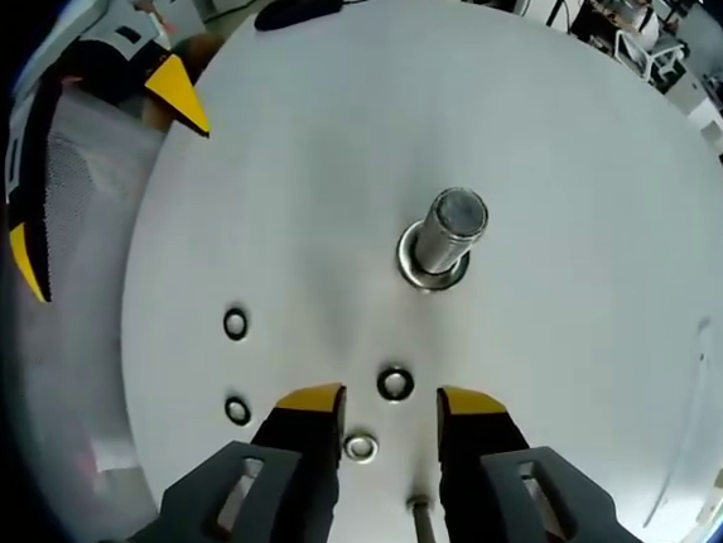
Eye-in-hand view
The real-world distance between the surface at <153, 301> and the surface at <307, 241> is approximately 0.128 meters.
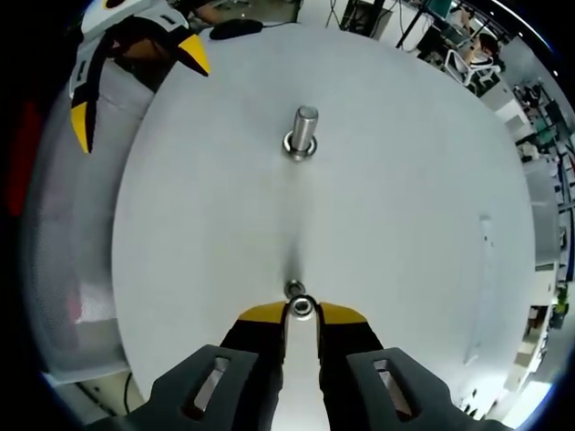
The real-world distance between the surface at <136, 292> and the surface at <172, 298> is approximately 0.057 meters.
